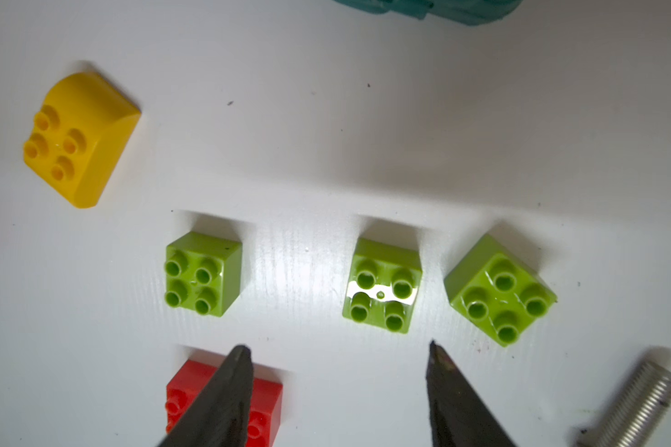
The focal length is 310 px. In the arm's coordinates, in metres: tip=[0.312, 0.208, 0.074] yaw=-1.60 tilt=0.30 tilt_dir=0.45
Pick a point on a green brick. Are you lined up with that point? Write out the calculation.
Green brick: pixel (383, 289)
Going straight down, the gripper lands at: (355, 289)
Gap right in the image ≈ 0.013 m
Gap up in the image ≈ 0.000 m
Image right, in the arm's axes = (cos(yaw), sin(yaw)) = (cos(-1.60), sin(-1.60)) = (-0.029, -1.000)
Image up, in the arm's axes = (-sin(yaw), cos(yaw)) = (1.000, -0.029)
Move = gap right · image right + gap up · image up = 0.013 · (-0.029, -1.000) + 0.000 · (1.000, -0.029) = (0.000, -0.013) m
Target = tip + move = (0.312, 0.208) + (0.000, -0.013) = (0.312, 0.195) m
Distance to move = √(0.000² + (-0.013)²) = 0.013 m
Lined up (within 0.02 m)? 0.013 < 0.02, so yes
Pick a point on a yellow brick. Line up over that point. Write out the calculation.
Yellow brick: pixel (83, 138)
Going straight down, the gripper lands at: (355, 289)
Gap right in the image ≈ -0.131 m
Gap up in the image ≈ 0.062 m
Image right, in the arm's axes = (cos(yaw), sin(yaw)) = (cos(-1.60), sin(-1.60)) = (-0.029, -1.000)
Image up, in the arm's axes = (-sin(yaw), cos(yaw)) = (1.000, -0.029)
Move = gap right · image right + gap up · image up = -0.131 · (-0.029, -1.000) + 0.062 · (1.000, -0.029) = (0.066, 0.129) m
Target = tip + move = (0.312, 0.208) + (0.066, 0.129) = (0.378, 0.337) m
Distance to move = √(0.066² + 0.129²) = 0.145 m
Lined up before the move (within 0.02 m)? 0.145 ≥ 0.02, so no
